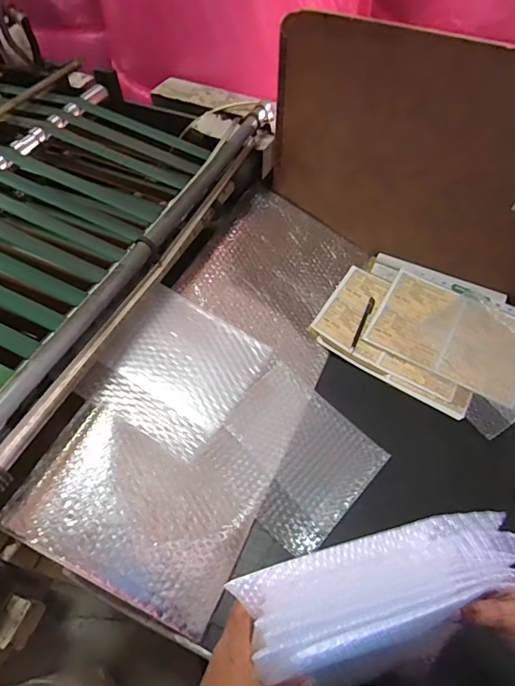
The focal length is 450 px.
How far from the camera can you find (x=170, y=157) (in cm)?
89.8

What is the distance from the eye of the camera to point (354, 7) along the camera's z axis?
1.078m

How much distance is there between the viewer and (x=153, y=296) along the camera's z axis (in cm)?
73.4

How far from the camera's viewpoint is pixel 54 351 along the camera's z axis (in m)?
0.569

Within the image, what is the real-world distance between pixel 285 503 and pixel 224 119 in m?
0.783

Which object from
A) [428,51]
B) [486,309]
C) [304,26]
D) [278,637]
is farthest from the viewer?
[486,309]

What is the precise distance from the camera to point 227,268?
861 millimetres

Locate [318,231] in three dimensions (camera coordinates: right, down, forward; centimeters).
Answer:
(13.6, -24.9, 99.5)

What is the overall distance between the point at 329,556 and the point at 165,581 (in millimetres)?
339

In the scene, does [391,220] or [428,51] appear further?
[391,220]

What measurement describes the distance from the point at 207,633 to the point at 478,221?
2.723ft

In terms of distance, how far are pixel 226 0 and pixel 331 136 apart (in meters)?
0.361

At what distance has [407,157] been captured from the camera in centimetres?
84.7

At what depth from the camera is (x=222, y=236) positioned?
904mm

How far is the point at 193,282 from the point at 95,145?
366 millimetres

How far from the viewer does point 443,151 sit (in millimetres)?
784

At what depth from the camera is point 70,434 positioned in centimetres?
64.8

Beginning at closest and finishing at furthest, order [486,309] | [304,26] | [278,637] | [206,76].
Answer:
[278,637] → [304,26] → [486,309] → [206,76]

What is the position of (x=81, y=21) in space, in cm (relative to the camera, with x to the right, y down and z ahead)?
(-52.1, -95.1, 132.2)

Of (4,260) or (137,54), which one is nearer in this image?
(4,260)

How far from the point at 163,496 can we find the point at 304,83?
75.2 centimetres

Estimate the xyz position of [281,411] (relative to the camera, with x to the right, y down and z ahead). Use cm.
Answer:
(4.1, 11.8, 76.7)
